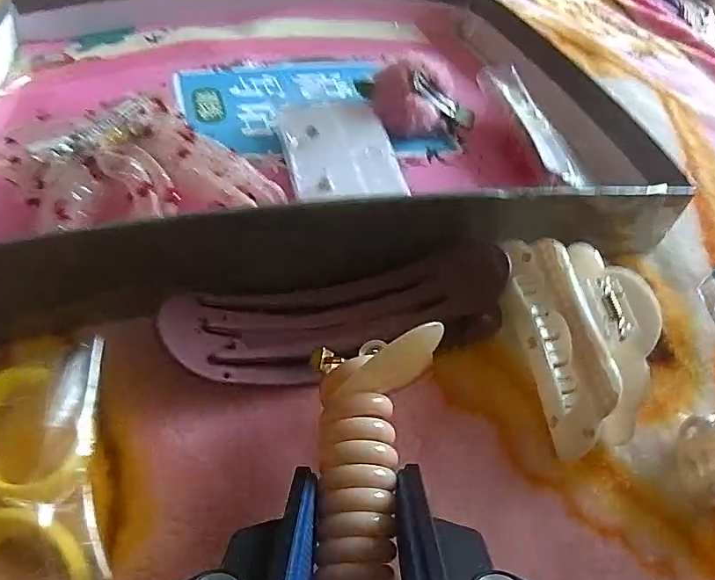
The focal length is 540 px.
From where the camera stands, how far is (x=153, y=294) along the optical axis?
5.79 inches

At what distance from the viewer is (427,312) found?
161 mm

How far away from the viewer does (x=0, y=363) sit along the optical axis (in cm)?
13.4

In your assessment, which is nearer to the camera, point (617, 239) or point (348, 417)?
point (348, 417)

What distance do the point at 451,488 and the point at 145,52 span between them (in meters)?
0.262

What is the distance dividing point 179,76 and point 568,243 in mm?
195

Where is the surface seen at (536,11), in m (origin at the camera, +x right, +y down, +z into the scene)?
(0.168, -0.269, 0.449)

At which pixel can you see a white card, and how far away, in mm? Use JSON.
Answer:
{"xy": [342, 165], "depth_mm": 199}

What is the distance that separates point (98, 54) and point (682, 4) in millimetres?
1567

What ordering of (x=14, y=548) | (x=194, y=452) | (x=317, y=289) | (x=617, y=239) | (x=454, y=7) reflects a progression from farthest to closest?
(x=454, y=7) > (x=617, y=239) > (x=317, y=289) > (x=194, y=452) > (x=14, y=548)

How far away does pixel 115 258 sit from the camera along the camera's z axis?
0.132 m

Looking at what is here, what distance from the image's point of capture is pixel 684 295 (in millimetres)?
217

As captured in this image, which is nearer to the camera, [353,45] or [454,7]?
[353,45]

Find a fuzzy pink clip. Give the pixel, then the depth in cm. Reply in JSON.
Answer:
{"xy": [412, 99], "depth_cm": 21.9}

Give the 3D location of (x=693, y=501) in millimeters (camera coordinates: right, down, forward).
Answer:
(121, 72, 156)

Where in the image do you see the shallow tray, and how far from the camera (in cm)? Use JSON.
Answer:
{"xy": [197, 275], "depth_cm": 14.7}

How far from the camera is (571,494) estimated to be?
0.148 m

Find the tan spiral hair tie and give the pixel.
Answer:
(357, 490)

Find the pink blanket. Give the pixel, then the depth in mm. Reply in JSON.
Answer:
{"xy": [197, 464], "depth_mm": 131}

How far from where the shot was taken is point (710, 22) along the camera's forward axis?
1189 millimetres

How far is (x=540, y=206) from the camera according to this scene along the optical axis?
0.173 metres

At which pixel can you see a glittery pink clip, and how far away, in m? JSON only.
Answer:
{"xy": [109, 165], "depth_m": 0.151}

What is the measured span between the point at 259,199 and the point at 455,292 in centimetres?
7.0
